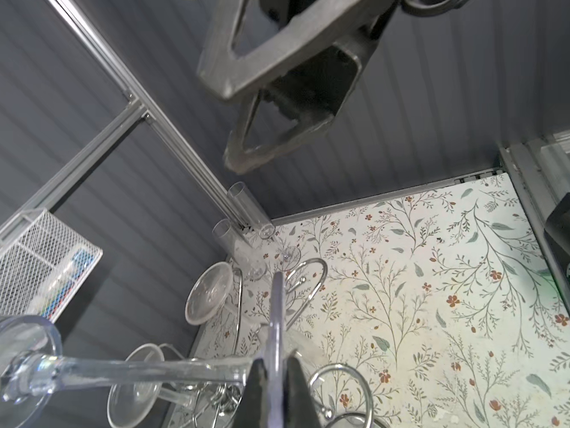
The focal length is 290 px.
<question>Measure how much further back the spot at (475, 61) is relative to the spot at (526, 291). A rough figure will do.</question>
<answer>8 centimetres.</answer>
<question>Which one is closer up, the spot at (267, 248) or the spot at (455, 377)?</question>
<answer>The spot at (455, 377).</answer>
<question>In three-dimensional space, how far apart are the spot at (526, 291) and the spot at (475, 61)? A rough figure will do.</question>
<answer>38 centimetres.</answer>
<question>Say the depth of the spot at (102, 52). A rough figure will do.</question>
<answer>65 centimetres.</answer>
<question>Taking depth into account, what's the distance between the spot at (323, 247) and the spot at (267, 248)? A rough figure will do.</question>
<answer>18 centimetres.</answer>
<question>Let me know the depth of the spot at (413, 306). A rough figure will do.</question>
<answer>52 centimetres.</answer>
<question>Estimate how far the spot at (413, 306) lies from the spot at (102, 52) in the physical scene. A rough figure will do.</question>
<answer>84 centimetres.</answer>
